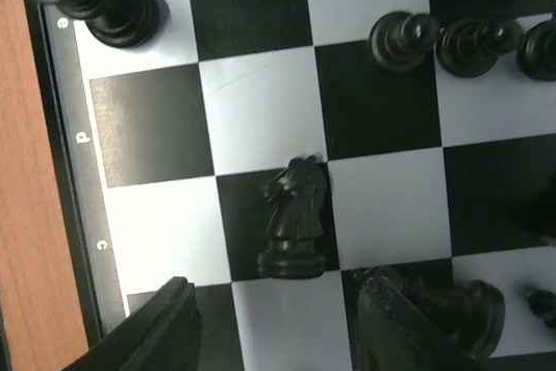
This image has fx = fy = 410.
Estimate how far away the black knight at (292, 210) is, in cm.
10.2
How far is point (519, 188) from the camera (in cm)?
11.1
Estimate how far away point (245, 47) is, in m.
0.11
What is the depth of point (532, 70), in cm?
10.4
